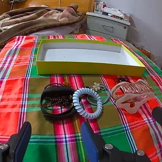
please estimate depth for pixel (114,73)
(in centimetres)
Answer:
Around 27.4 centimetres.
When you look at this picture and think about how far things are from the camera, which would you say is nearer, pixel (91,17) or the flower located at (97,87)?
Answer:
Closer: the flower located at (97,87)
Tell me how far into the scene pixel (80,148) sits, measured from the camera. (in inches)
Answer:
Depth: 5.2 inches.
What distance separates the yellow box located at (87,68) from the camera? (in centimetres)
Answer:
Around 24.9 centimetres.
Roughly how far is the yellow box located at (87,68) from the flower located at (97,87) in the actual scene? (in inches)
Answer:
Around 2.1 inches.
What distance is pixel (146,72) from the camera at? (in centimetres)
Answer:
32.7 centimetres or so.
